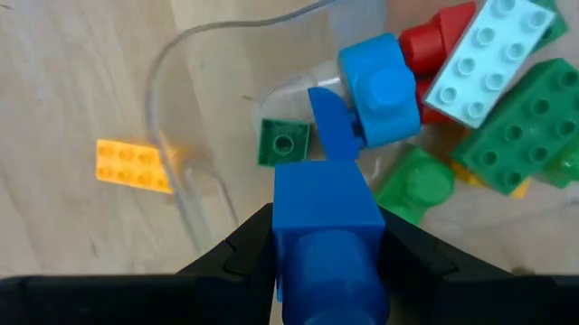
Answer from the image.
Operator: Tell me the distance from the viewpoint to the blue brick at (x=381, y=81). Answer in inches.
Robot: Somewhere near 5.9 in.
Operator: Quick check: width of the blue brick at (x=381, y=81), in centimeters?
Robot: My estimate is 3.2 cm.
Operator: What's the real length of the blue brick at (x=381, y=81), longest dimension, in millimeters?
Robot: Best guess, 58 mm.
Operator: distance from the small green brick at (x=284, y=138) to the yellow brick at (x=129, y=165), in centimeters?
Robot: Somewhere around 11.8 cm.
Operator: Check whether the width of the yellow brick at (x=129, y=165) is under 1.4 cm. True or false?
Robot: false
